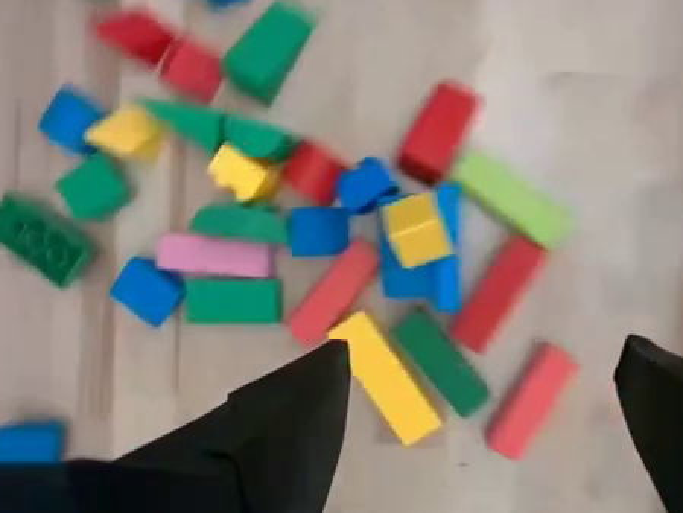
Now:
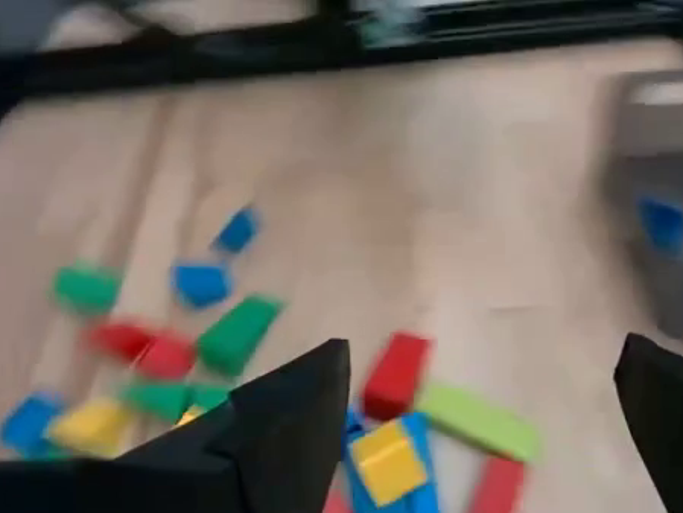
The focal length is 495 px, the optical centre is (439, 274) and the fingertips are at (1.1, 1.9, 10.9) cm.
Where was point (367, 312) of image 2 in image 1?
[413, 49]
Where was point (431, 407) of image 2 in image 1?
[467, 178]
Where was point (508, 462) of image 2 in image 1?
[529, 244]
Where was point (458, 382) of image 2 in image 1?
[499, 153]
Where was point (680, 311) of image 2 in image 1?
out of view
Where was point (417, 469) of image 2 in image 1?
[443, 244]
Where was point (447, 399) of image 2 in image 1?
[485, 173]
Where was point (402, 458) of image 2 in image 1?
[431, 234]
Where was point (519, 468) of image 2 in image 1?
[538, 252]
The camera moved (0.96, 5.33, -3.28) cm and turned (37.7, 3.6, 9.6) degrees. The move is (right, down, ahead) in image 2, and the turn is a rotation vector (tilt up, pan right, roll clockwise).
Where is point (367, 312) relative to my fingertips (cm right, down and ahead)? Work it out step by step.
Same point in image 1: (413, 49)
Lens distortion: small
Without the rotation = (413, 49) rotated by (-37.7, -3.6, -9.6) degrees = (375, 399)
Shift in y = 399 - 312 = 87 px
Pixels from centre = 399 - 274 = 125 px
Depth = (focal length × move down - pixels from centre × move ahead) / shift = (495 × 5.33 - 125 × (-3.28)) / 87 = (2638.35 - (-410)) / 87 = 3048.35 / 87 = 35.0 cm
Right of the camera = (x - centre x) × depth / focal length = (367 - 439) × 35.0 / 495 = -5.1 cm
Down from the camera = (y - centre y) × depth / focal length = (312 - 274) × 35.0 / 495 = 2.7 cm
From the fingertips = (right, down, depth) - fingertips = (-5.1, 2.7, 35.0) - (1.1, 1.9, 10.9) = (-6.2, 0.8, 24.1) cm
Is that point where the fingertips would close? no
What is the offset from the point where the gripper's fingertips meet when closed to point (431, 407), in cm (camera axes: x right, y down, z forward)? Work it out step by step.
Same point in image 1: (467, 178)
Lens distortion: small
Without the rotation = (467, 178) rotated by (-37.7, -3.6, -9.6) degrees = (448, 520)
Shift in y = 520 - 407 = 113 px
Pixels from centre = 520 - 274 = 246 px
Depth = (focal length × move down - pixels from centre × move ahead) / shift = (495 × 5.33 - 246 × (-3.28)) / 113 = (2638.35 - (-806.88)) / 113 = 3445.23 / 113 = 30.5 cm
Right of the camera = (x - centre x) × depth / focal length = (431 - 439) × 30.5 / 495 = -0.5 cm
Down from the camera = (y - centre y) × depth / focal length = (407 - 274) × 30.5 / 495 = 8.2 cm
From the fingertips = (right, down, depth) - fingertips = (-0.5, 8.2, 30.5) - (1.1, 1.9, 10.9) = (-1.6, 6.3, 19.6) cm
Is that point where the fingertips would close? no
